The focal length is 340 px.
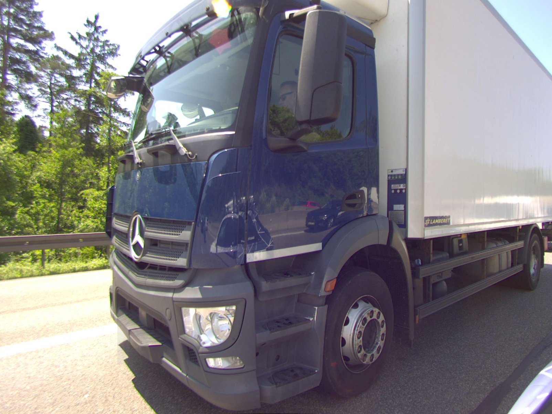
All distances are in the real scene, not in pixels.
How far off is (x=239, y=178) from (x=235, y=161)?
0.43 ft

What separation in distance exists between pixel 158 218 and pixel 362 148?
170 centimetres

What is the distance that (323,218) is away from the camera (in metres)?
2.45

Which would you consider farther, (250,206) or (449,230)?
(449,230)

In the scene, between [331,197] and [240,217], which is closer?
[240,217]

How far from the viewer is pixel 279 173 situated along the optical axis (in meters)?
2.19

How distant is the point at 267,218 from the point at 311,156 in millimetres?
547

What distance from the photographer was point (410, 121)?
3.25 m

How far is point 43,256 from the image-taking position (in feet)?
24.6

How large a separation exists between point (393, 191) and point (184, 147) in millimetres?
2088

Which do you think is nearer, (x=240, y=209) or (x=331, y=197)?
(x=240, y=209)

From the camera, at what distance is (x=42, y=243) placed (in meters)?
7.26

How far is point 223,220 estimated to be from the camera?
2053 mm

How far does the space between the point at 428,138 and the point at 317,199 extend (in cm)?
144

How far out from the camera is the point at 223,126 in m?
2.32

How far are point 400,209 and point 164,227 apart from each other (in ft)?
7.12

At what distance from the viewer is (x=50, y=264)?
7.82m

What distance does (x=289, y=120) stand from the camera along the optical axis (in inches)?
90.4

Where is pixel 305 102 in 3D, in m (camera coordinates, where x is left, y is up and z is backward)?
(-0.19, 0.63, -2.15)

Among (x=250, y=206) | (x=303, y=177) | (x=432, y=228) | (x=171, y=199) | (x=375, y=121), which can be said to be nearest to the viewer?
(x=250, y=206)

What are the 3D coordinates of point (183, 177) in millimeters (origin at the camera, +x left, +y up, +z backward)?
(662, 205, -2440)

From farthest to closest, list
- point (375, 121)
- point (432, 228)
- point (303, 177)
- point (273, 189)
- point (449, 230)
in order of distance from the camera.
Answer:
point (449, 230)
point (432, 228)
point (375, 121)
point (303, 177)
point (273, 189)

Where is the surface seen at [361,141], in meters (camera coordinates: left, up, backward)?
(-0.69, 0.50, -2.74)
